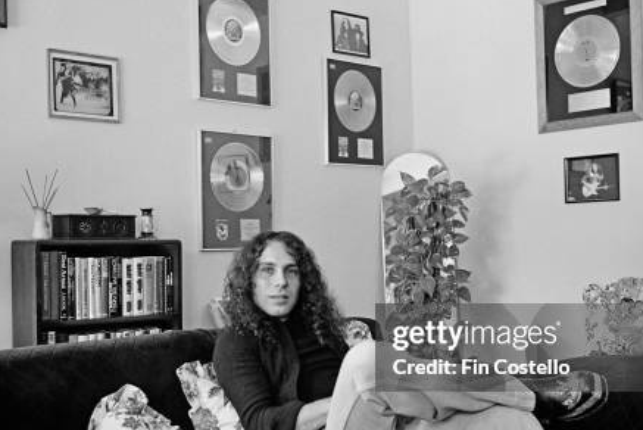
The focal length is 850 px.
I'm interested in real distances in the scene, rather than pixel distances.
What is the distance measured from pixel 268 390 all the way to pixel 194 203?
173cm

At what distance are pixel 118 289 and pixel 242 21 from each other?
5.25ft

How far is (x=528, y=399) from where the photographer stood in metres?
2.35

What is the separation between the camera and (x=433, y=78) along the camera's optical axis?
5.07 meters

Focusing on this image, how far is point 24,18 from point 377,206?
2228 mm

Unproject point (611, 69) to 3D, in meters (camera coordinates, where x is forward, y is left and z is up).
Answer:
(4.33, -1.45, 0.72)

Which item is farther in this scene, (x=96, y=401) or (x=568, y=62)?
(x=568, y=62)

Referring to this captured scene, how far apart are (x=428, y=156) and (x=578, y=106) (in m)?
0.81

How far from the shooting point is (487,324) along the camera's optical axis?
15.6 ft

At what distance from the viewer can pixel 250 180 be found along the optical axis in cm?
429

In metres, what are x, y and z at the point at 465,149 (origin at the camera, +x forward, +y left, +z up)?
(4.91, -0.82, 0.37)

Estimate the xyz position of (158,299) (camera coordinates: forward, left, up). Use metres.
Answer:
(3.56, 0.69, -0.36)

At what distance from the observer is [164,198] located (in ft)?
12.9

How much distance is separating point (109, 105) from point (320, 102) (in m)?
1.31

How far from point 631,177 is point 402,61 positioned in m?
1.56

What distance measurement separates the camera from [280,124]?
4470 millimetres

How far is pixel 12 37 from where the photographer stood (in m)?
3.47

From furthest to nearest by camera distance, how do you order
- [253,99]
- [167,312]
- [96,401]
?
1. [253,99]
2. [167,312]
3. [96,401]

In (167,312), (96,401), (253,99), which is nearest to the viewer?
(96,401)

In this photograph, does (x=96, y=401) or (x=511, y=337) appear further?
(x=511, y=337)

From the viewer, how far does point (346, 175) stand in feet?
15.7

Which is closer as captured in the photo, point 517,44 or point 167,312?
point 167,312

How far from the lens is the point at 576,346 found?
4306 millimetres
